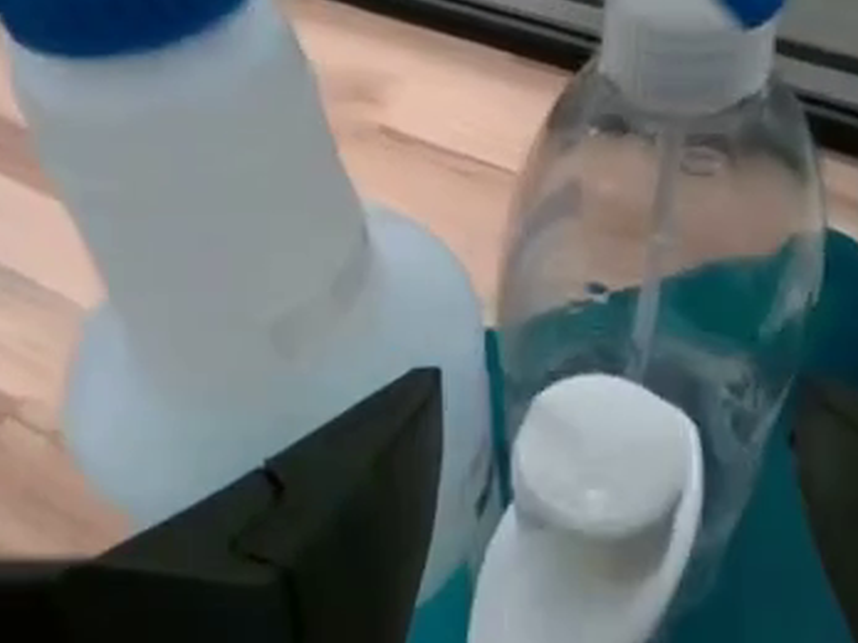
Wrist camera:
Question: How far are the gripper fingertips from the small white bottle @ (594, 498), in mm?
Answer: 15 millimetres

